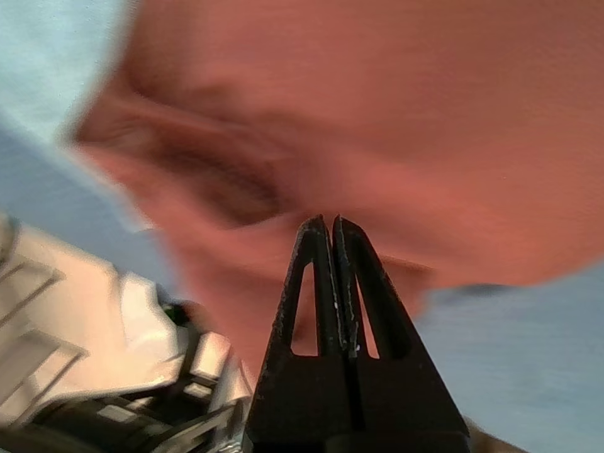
Input: Guess how far the spot at pixel (57, 419) is from the lens. In centimetres, please.
Output: 46.9 centimetres
Input: Along the viewing direction, how far away is the spot at pixel (100, 48), in centimetres?
Output: 18.7 centimetres
Input: What is the true 3D distance from the spot at pixel (148, 331) to the spot at pixel (129, 224), in centimetres?
Output: 78.4 centimetres
Input: What's the distance to the spot at pixel (74, 97) from the camera position, in centimetres?
Output: 19.8 centimetres
Input: So which is further, the spot at pixel (129, 224) or the spot at pixel (148, 331)?
Output: the spot at pixel (148, 331)
Input: what's the real distance the spot at pixel (74, 97) to the spot at pixel (57, 419)
In centimetres, please.
Output: 43.6 centimetres
